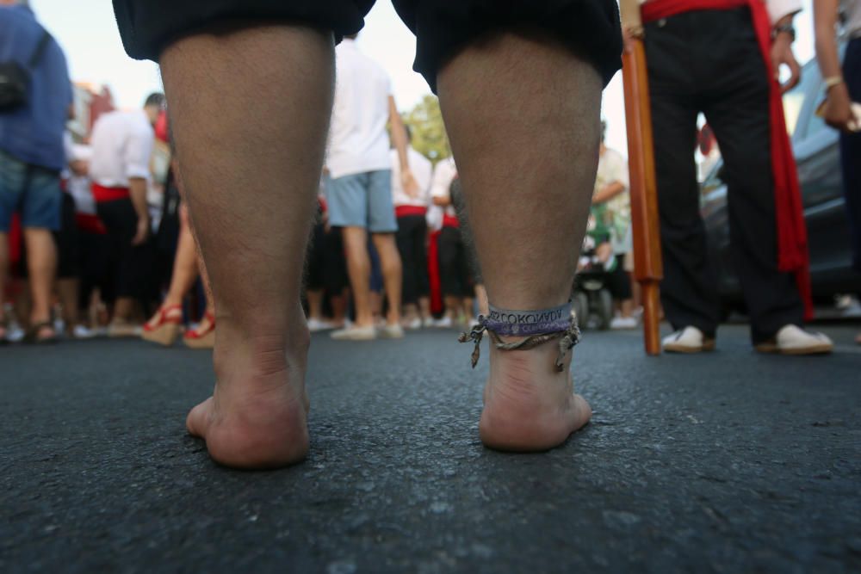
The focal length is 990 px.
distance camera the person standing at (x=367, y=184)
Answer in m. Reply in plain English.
The z-distance from the camera to the person standing at (x=367, y=184) is 4.55 m.
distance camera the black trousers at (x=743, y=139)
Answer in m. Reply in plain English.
The z-distance from the camera to the black trousers at (x=743, y=139) is 2.98 m.
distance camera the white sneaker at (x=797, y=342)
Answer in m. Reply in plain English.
The z-distance from the camera to the white sneaker at (x=797, y=342) is 2.83 m.
